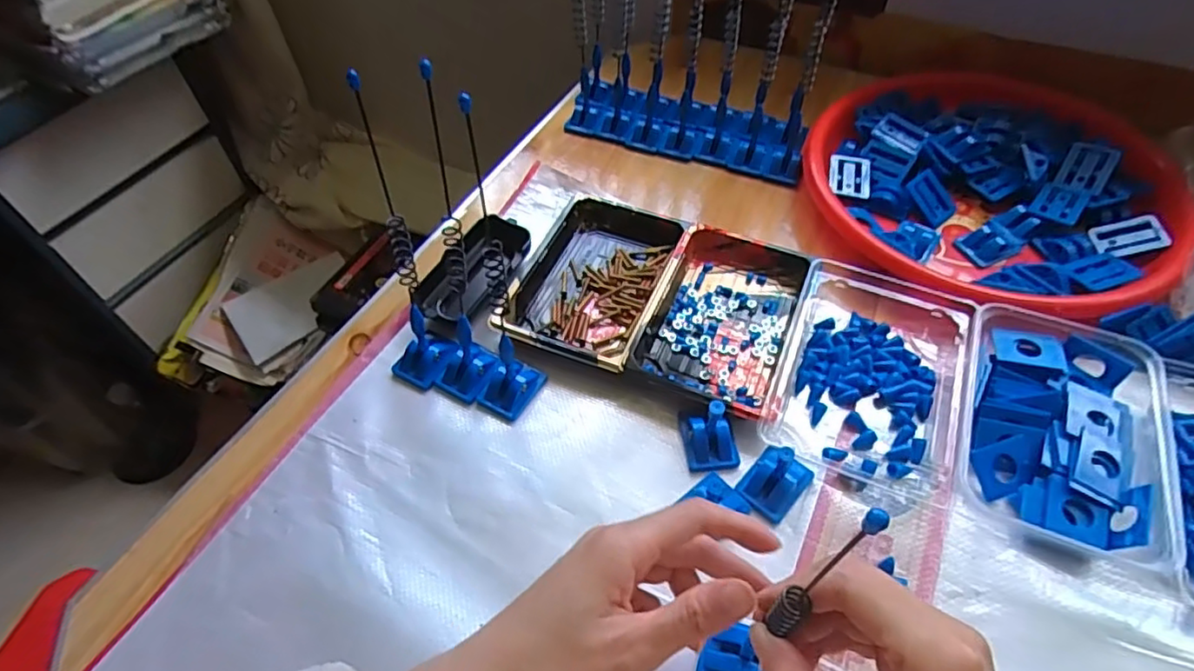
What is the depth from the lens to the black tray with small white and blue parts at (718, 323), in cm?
47.6
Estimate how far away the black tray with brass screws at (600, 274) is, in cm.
50.1
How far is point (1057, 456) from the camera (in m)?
0.386
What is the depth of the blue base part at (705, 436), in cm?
40.5
